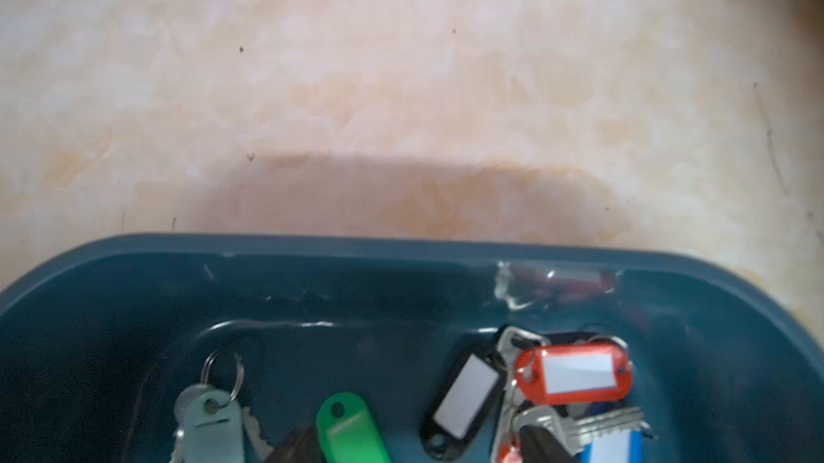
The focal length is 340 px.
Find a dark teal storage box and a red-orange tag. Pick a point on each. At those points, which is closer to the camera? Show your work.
Dark teal storage box: pixel (55, 384), depth ≈ 11.8 cm
Red-orange tag: pixel (561, 373), depth ≈ 14.7 cm
Depths: 11.8 < 14.7
Answer: dark teal storage box
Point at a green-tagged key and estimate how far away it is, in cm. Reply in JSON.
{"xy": [351, 443], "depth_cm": 13.9}
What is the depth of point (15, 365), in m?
0.107
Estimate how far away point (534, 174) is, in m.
0.181
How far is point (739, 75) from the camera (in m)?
0.201
